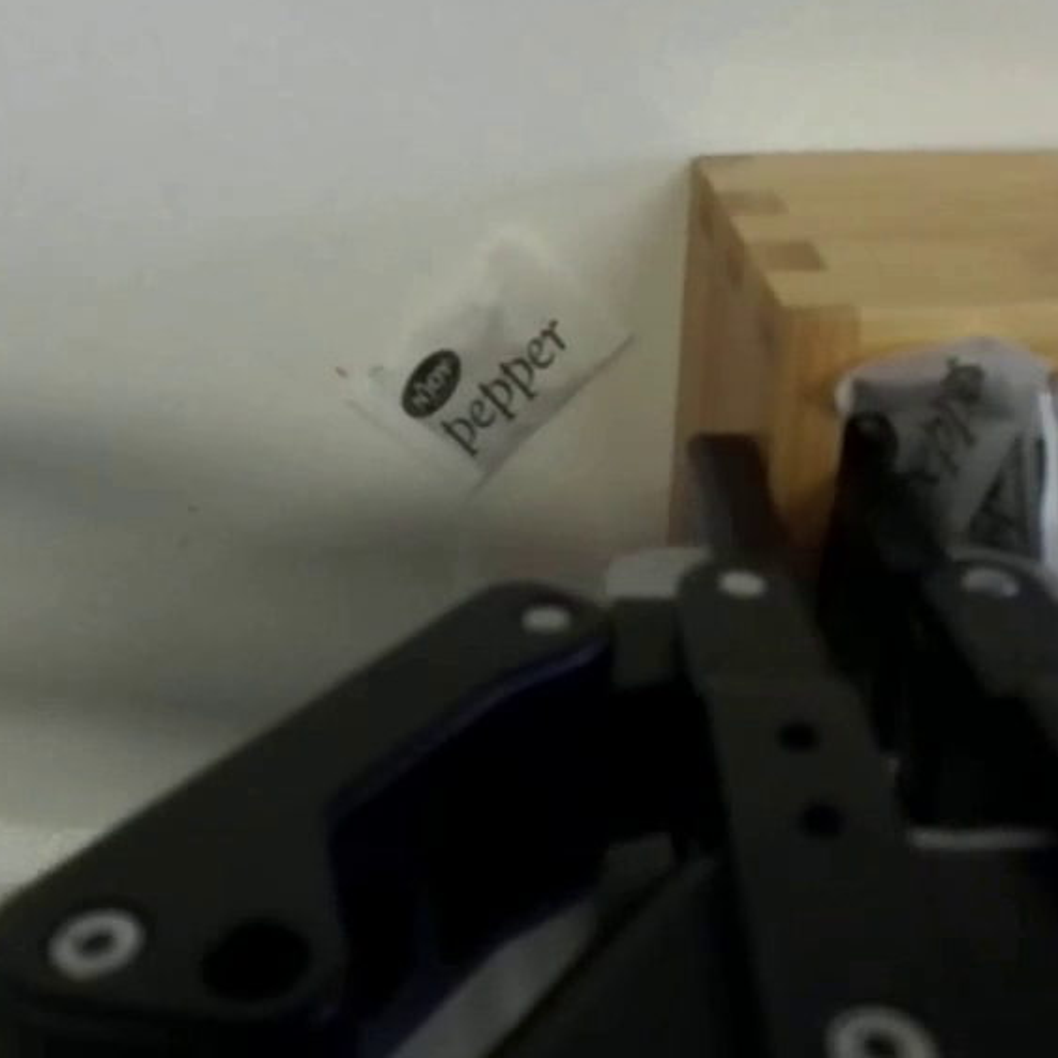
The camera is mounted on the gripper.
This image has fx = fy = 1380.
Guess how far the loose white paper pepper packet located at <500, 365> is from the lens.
In this image, the depth of the loose white paper pepper packet located at <500, 365> is roughly 21.3 centimetres.
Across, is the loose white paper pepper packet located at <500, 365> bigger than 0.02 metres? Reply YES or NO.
YES
